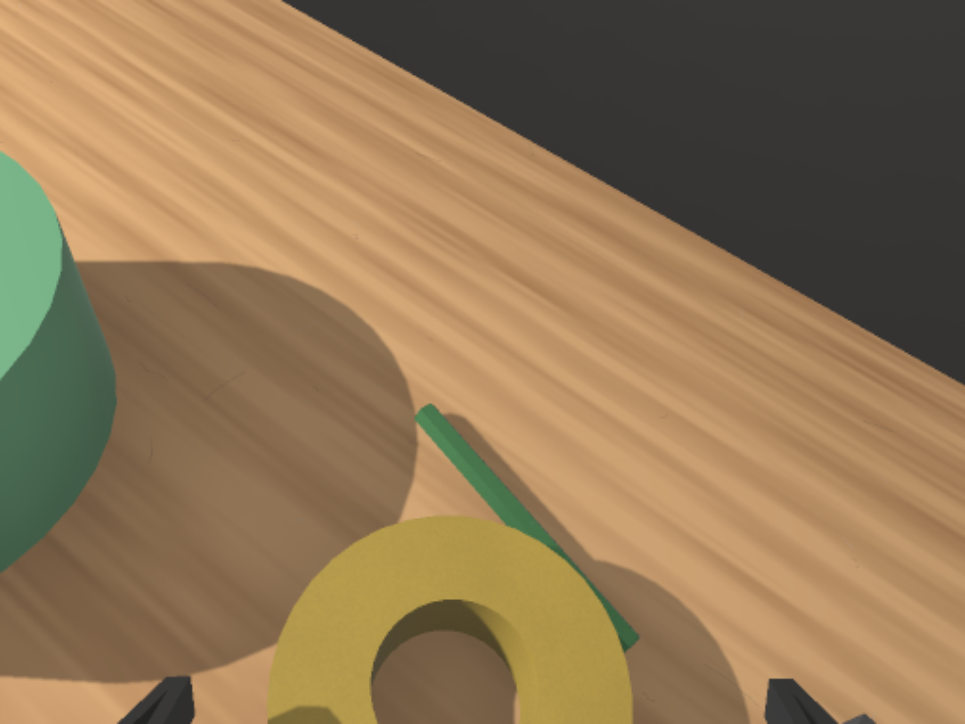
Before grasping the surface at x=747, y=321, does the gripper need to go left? No
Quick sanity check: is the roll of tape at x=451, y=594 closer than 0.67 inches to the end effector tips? No
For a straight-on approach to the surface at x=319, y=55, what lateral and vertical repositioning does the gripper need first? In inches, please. Left 2 inches, up 5 inches
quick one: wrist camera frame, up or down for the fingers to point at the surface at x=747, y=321 Up
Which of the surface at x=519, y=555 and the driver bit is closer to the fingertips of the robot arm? The surface at x=519, y=555
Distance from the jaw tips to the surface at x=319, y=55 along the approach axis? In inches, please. 8 inches
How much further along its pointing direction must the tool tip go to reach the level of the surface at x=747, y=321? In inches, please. 5 inches
